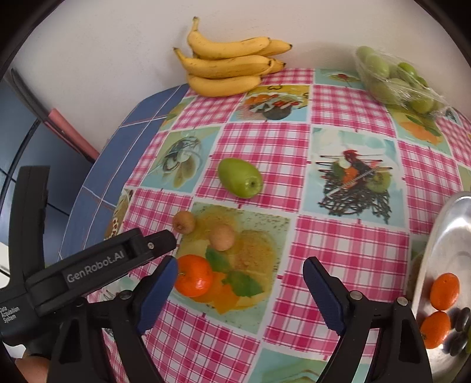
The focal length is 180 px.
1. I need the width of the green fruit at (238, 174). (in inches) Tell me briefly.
Roughly 1.4 inches.
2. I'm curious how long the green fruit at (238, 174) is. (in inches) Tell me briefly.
Somewhere around 2.0 inches.
